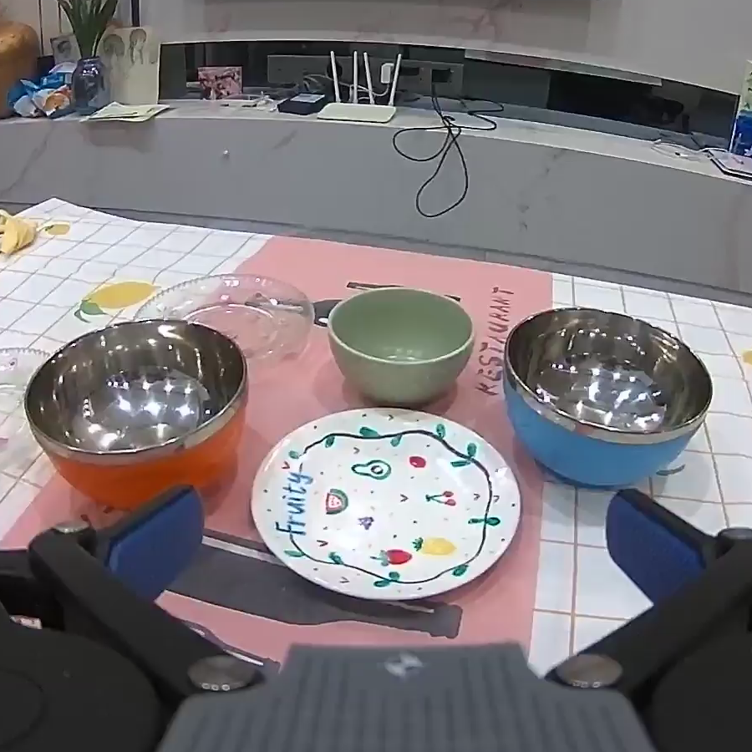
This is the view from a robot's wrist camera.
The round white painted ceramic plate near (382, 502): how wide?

5.7 in

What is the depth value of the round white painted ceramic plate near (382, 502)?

13.3 in

